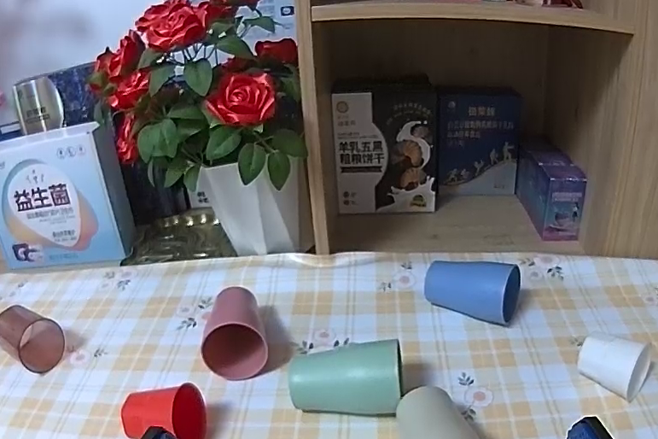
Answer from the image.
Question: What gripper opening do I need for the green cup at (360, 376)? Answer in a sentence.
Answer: The true width of the green cup at (360, 376) is 6.3 cm.

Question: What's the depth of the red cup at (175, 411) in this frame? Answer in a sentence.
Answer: The range from the camera to the red cup at (175, 411) is 44.9 cm.

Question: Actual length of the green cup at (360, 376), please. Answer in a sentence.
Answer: The longest measurement of the green cup at (360, 376) is around 10.7 cm.

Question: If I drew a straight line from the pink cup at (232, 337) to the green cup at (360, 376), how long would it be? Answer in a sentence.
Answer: The real-world distance between the pink cup at (232, 337) and the green cup at (360, 376) is approximately 17.9 cm.

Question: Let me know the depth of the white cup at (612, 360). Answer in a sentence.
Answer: As far as I can tell, the white cup at (612, 360) is 49.2 cm from the camera.

